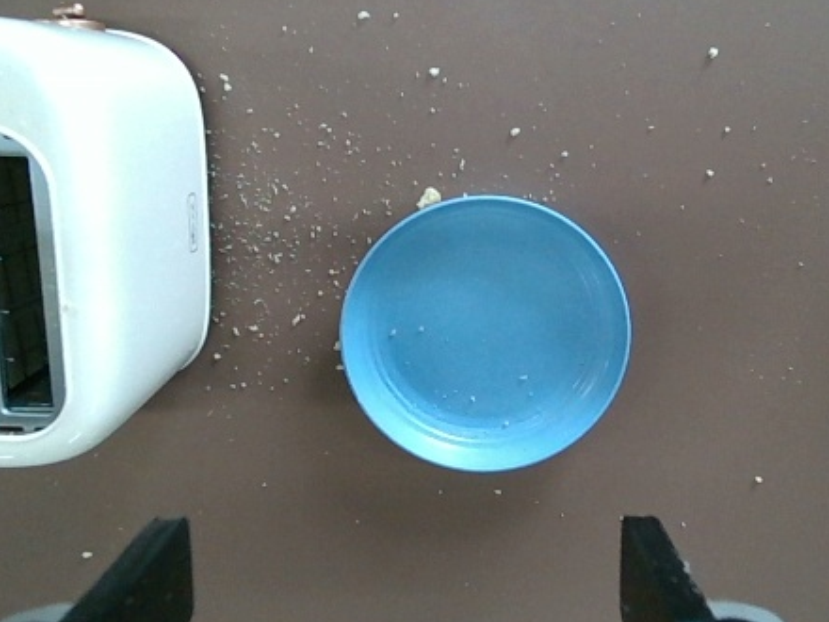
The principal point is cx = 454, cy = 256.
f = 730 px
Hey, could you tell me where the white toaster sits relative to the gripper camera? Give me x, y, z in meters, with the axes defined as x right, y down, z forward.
(-0.179, -0.056, 0.330)
